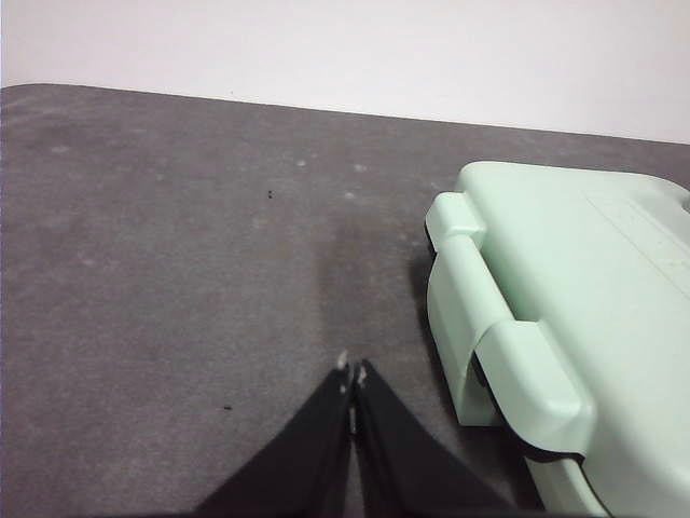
Q1. does the grill plate at x=561, y=313 sit closer to the lens than the spot at pixel x=21, y=380 does
True or false?
A1. True

Q2. does the spot at pixel x=46, y=205 sit closer to the lens than the spot at pixel x=522, y=291 does
True or false?
A2. False

Q3. does the spot at pixel x=431, y=472 sit closer to the lens than the spot at pixel x=645, y=282 does
True or false?
A3. True

Q4. For this image, determine the depth of the spot at pixel x=433, y=120. [mm]
A4. 705

Q5. Measure the straight-line distance from the spot at pixel x=431, y=472 to the grill plate at x=561, y=313. [mm]
A5. 156

Q6. Measure the spot at pixel x=21, y=380 to the spot at pixel x=522, y=291, straight line. [mm]
A6. 253

Q7. camera to the spot at pixel x=615, y=120 distance pls
[mm]
A7. 723

